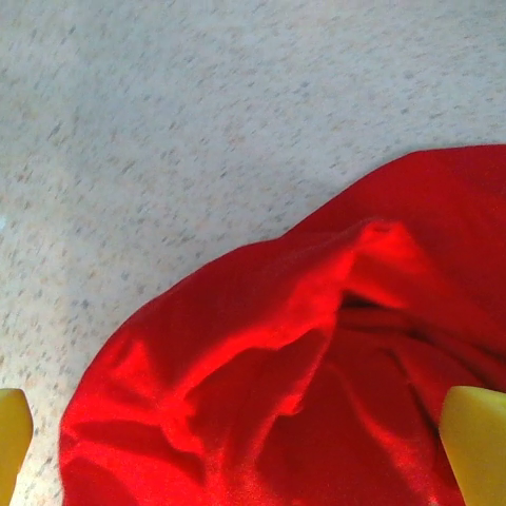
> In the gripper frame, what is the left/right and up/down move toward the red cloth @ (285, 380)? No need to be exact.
0.02 m right; 0.03 m down.
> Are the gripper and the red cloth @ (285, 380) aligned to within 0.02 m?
No
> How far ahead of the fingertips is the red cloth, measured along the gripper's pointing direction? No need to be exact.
0.05 m forward.
